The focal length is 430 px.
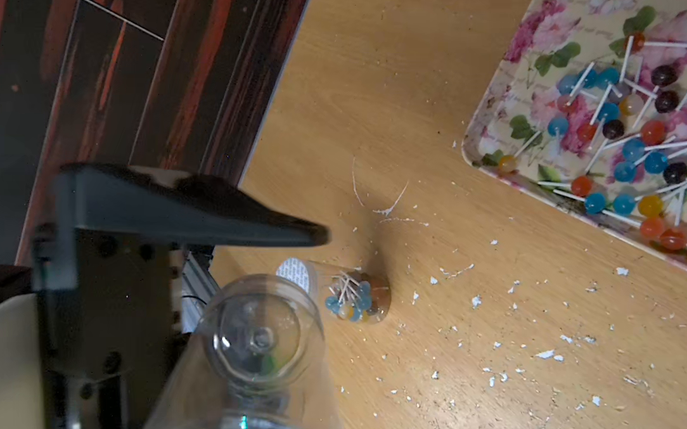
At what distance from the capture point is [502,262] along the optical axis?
380 millimetres

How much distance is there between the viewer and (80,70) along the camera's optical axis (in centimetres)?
60.7

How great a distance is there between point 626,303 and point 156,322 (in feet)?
1.036

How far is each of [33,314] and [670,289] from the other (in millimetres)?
367

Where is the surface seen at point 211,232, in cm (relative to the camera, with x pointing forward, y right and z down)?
(13.7, -4.2, 0.6)

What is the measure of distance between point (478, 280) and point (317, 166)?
0.922ft

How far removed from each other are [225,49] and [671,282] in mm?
658

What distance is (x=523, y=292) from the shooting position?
0.361m

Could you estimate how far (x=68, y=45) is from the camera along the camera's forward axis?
0.592 m

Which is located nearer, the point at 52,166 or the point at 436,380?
the point at 436,380

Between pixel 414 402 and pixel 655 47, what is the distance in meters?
0.337

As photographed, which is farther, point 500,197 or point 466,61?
point 466,61

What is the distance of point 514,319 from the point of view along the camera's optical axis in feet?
1.186

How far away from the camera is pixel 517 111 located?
15.74 inches

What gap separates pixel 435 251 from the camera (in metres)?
0.431

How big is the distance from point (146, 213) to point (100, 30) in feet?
1.932

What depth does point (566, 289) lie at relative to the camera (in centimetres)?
33.8

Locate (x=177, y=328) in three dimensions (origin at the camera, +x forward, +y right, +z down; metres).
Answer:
(0.182, -0.073, 0.047)

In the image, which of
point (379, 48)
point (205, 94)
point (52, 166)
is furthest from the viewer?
point (205, 94)

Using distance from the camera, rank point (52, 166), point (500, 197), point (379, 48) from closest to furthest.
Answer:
point (500, 197) < point (379, 48) < point (52, 166)

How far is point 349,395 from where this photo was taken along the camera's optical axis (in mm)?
468

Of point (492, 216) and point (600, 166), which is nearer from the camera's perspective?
point (600, 166)

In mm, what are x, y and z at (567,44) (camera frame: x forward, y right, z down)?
(380, 188, -131)
